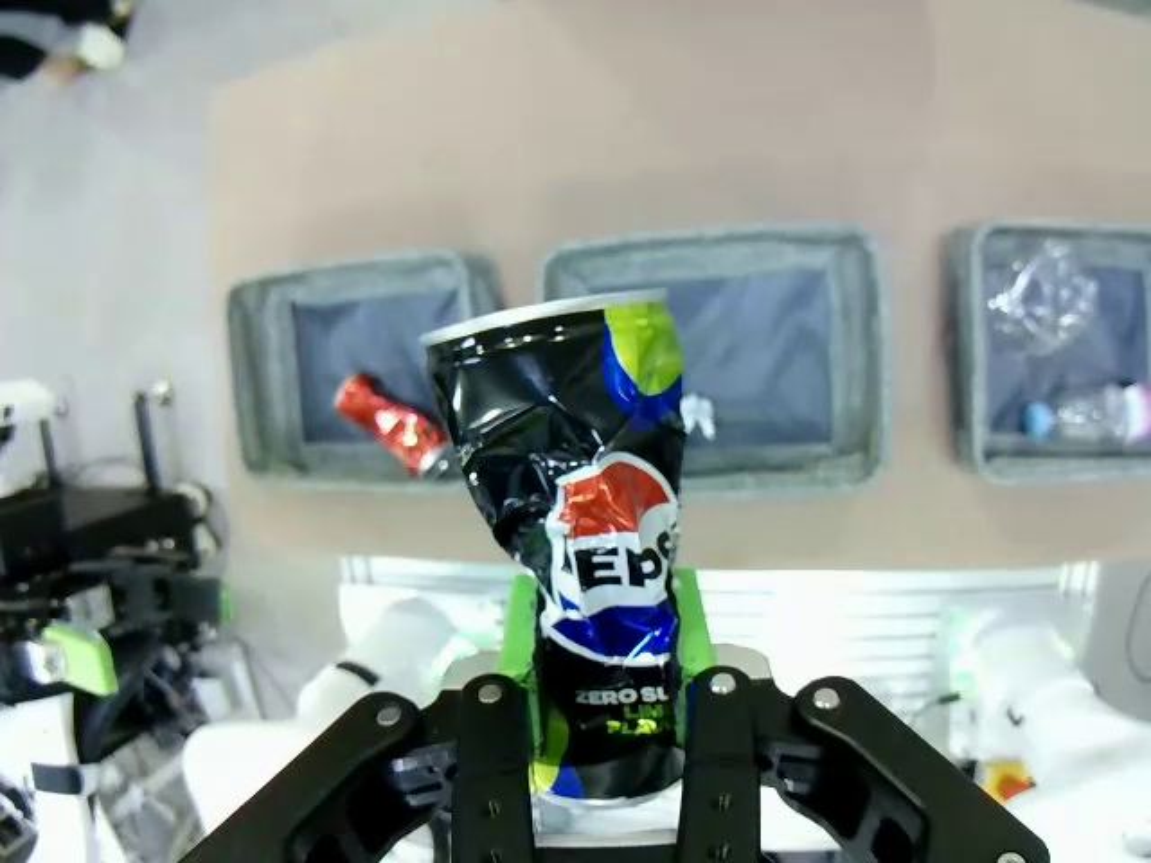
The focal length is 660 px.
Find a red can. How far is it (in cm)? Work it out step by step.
Location: (414, 439)
Edges: (343, 381), (441, 464)
Apparent span = sqrt((441 - 343)^2 + (464 - 381)^2) = 128 px
Physical span ≈ 13.2 cm
Distance = focal length * physical span / apparent span = 660 * 13.2 / 128 = 68.1 cm
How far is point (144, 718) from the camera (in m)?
2.20
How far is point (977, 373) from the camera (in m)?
0.47
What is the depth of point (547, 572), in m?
0.12
